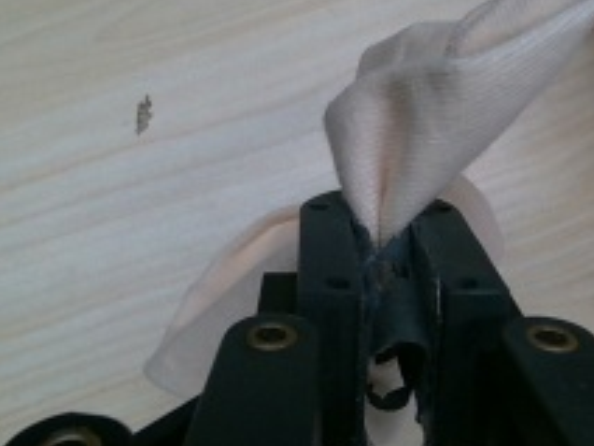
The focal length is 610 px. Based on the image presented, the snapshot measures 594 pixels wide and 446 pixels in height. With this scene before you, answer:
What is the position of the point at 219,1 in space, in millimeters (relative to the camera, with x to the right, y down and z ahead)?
(-31, -90, 246)

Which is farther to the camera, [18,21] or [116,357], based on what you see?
[18,21]

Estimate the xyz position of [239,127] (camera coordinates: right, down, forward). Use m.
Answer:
(-0.021, -0.036, 0.230)

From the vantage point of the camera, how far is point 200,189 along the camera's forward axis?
22.4 centimetres

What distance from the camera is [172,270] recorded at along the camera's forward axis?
216 mm

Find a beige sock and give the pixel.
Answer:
(444, 88)

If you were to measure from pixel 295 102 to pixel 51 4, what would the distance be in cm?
10.9

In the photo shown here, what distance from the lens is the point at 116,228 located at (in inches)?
8.70

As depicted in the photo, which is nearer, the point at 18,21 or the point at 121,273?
the point at 121,273

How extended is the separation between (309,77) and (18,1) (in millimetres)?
124

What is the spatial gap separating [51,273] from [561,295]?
0.178 m

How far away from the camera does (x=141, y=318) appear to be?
0.212 metres

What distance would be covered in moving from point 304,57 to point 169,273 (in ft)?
0.319

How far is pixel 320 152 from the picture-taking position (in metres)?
0.225

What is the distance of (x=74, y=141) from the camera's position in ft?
0.758

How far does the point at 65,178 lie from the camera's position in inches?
8.94

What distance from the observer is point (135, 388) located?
0.673ft
